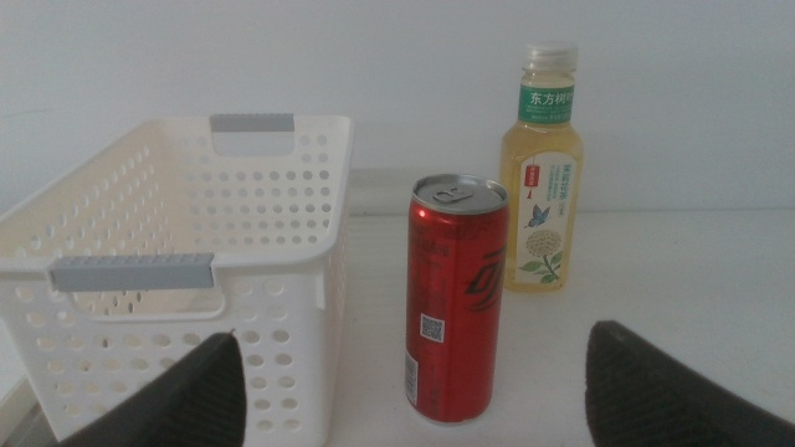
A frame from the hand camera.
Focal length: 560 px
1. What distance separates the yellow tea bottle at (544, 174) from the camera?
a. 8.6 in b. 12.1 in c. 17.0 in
c. 17.0 in
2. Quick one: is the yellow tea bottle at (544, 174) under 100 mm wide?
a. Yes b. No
a. Yes
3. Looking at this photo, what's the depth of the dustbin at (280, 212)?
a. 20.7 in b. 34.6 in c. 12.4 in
a. 20.7 in
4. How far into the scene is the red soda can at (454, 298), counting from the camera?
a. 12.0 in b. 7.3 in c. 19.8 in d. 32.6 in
a. 12.0 in
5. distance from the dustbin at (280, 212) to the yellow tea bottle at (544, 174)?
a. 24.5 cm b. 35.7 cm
a. 24.5 cm
